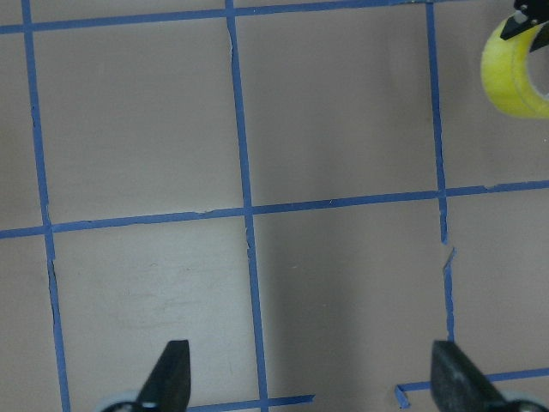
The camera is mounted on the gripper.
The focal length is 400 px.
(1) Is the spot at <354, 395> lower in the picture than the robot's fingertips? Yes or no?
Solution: yes
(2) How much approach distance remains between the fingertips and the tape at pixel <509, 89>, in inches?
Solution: 9.2 in
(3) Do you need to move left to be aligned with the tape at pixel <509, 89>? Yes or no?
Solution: no
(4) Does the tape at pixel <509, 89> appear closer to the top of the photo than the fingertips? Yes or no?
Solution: yes
